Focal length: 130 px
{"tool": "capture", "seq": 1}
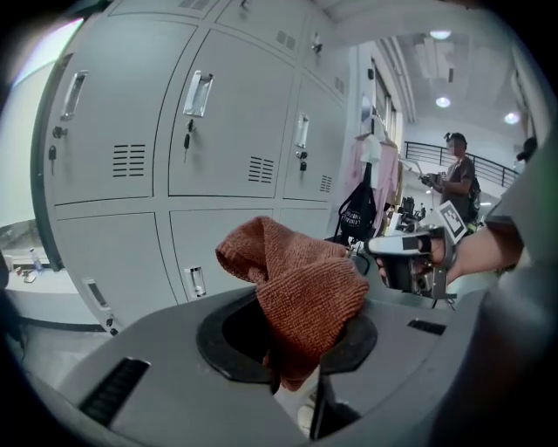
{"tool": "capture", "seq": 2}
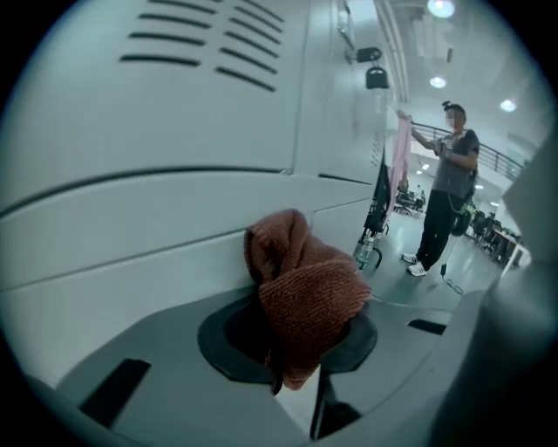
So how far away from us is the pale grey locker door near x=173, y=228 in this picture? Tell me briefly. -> About 5.3 centimetres from the camera.
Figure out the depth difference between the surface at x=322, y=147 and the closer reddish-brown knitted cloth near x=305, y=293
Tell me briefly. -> 3.7 centimetres.
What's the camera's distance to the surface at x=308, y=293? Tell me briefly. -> Somewhere near 6.7 centimetres.
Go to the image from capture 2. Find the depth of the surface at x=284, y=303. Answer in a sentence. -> The camera is 6.9 centimetres from the surface at x=284, y=303.
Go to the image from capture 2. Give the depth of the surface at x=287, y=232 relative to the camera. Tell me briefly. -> 9.9 centimetres, roughly.
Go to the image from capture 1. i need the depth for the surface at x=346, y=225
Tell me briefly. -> Roughly 110.6 centimetres.
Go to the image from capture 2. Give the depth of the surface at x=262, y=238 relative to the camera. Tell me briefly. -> About 9.0 centimetres.
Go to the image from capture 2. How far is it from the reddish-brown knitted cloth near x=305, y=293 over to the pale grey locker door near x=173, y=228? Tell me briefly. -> 7.6 centimetres
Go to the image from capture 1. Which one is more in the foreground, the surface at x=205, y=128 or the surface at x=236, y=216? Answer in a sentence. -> It looks like the surface at x=205, y=128 is nearer.
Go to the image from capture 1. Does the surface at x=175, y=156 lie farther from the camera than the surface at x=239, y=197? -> No.
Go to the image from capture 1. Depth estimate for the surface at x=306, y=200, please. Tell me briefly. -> 45.0 centimetres or so.
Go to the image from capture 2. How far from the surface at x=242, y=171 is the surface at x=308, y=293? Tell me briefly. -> Around 7.7 centimetres, point to point.
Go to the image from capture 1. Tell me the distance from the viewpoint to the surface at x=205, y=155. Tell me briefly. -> Estimated at 23.7 centimetres.
